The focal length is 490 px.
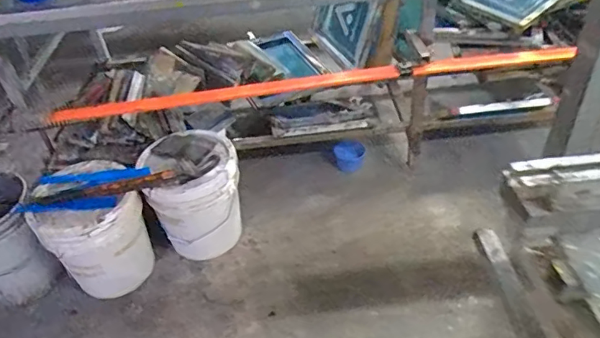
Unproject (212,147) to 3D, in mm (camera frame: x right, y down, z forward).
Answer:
(-281, -69, 1589)

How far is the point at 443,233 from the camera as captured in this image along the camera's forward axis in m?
1.739

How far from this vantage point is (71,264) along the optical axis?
4.774ft

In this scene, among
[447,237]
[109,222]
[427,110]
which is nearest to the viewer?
[109,222]

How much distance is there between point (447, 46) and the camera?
1979mm

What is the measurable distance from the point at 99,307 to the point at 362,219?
90.0 centimetres

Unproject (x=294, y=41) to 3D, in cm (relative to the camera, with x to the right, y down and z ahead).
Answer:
(-2.9, -61.4, 238.3)

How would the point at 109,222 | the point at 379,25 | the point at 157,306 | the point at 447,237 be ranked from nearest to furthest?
the point at 109,222 < the point at 157,306 < the point at 447,237 < the point at 379,25

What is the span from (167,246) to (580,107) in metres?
1.334

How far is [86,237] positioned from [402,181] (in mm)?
1093

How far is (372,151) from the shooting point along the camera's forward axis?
191.6cm

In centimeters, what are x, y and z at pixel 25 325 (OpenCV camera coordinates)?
(-85.1, 48.5, 153.1)

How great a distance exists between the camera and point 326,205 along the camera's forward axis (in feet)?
5.919

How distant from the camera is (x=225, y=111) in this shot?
1.850m

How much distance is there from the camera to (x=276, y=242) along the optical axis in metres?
1.715

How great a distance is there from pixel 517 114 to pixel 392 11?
594 mm

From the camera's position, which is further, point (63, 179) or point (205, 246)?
point (205, 246)

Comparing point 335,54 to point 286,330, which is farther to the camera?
point 335,54

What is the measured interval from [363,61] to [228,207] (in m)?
0.868

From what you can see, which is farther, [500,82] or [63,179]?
[500,82]

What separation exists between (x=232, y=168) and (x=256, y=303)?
42.9 cm

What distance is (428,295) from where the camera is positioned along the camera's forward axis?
1557 mm

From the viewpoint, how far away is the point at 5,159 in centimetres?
203.6
